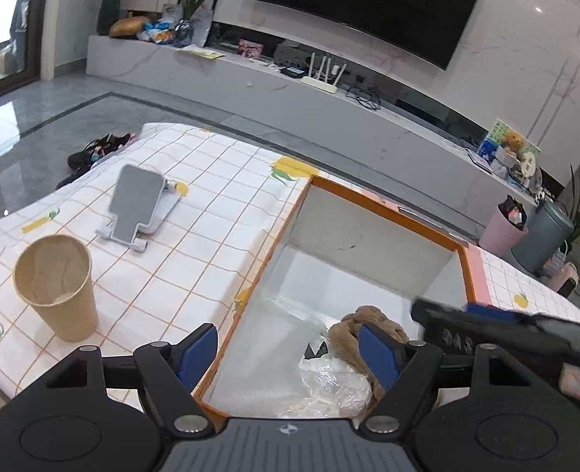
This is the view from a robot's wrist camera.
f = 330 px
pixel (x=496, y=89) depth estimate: 4.8 ft
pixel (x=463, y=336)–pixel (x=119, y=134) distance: 5.0 ft
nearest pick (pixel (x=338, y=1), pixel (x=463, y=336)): Pixel (x=463, y=336)
